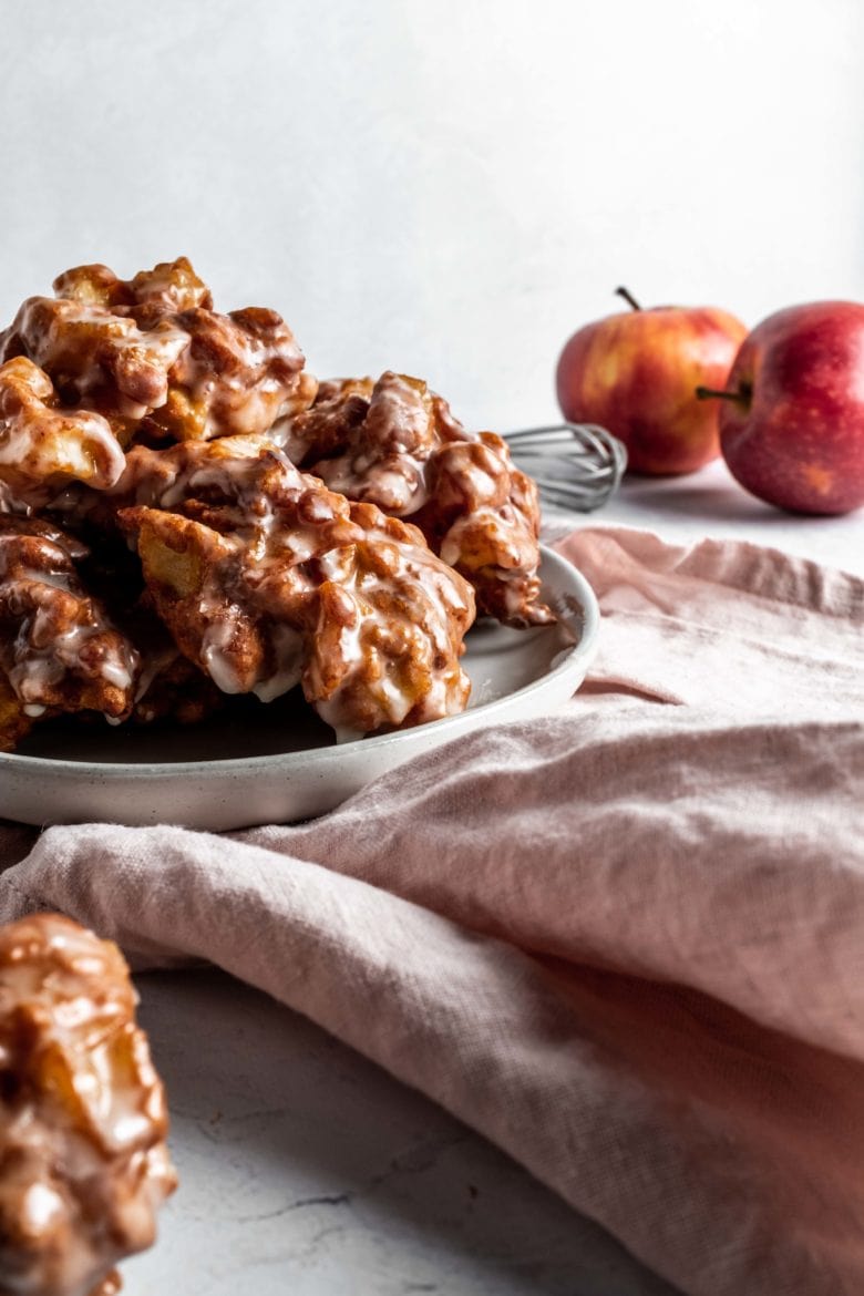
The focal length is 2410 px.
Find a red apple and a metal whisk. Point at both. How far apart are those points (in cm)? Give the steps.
Red apple: at (651, 381), depth: about 95.9 cm
Metal whisk: at (571, 463), depth: about 95.5 cm
Offset in the image plane: about 4.6 cm
Depth offset = 95.9 - 95.5 = 0.4 cm
Straight-line distance = sqrt(offset in the image plane^2 + depth offset^2) = sqrt(4.6^2 + 0.4^2) = 4.6 cm
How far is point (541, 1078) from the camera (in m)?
0.54
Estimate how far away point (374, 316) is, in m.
1.20
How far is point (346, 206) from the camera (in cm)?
117.3
